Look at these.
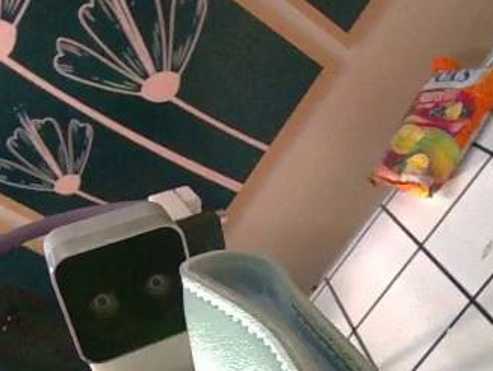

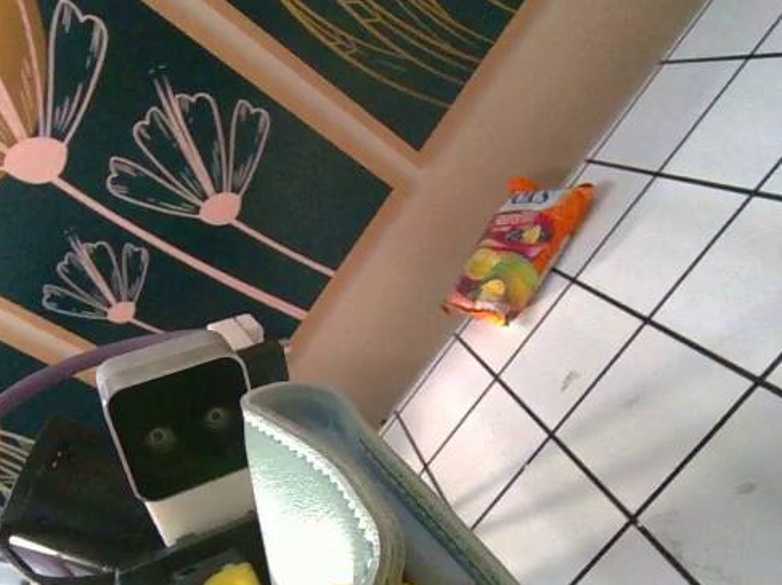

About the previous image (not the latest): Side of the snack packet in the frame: right.
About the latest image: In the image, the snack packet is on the right.
